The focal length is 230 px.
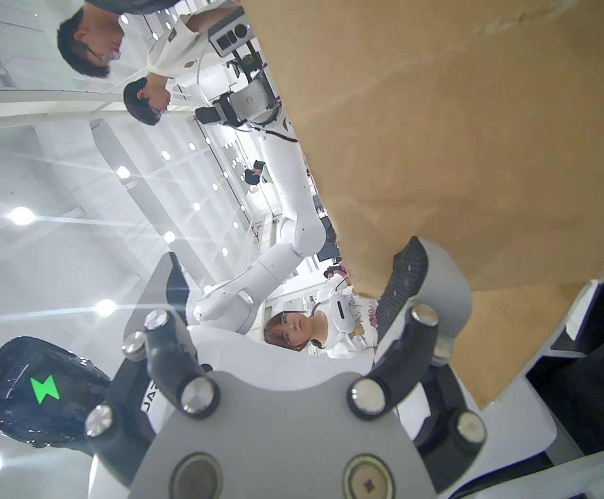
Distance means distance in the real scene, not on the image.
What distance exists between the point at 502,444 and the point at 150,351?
0.383m

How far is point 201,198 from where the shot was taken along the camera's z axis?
6.082 m

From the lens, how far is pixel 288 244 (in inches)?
24.08

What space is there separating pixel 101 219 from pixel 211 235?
2487 mm

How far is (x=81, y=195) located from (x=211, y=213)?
286.8cm

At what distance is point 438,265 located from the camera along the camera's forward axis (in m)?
0.080

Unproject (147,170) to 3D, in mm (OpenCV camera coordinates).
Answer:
(-3222, -1522, 4871)

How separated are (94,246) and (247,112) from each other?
4890 millimetres

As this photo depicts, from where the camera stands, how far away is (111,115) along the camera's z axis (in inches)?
171.91

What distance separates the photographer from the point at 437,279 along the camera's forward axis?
77mm

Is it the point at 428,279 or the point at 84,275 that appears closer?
the point at 428,279

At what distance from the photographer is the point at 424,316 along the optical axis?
0.235ft

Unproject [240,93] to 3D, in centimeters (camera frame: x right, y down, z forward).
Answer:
(-7.7, -21.3, 32.0)

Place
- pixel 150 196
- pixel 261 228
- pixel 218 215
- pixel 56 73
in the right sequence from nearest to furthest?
pixel 56 73 → pixel 150 196 → pixel 218 215 → pixel 261 228

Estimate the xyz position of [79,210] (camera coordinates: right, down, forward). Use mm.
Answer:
(-3699, -515, 3719)

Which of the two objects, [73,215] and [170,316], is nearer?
[170,316]

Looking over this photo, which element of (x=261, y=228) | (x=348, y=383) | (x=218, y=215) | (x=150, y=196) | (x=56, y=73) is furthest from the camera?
(x=261, y=228)

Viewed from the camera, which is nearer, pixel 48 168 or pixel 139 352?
pixel 139 352

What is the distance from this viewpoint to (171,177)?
5376 millimetres

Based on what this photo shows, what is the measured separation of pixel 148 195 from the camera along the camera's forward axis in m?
4.707

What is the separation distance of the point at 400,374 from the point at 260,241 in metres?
7.291

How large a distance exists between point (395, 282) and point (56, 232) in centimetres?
501.5

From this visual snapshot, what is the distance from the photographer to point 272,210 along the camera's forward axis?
7390 mm
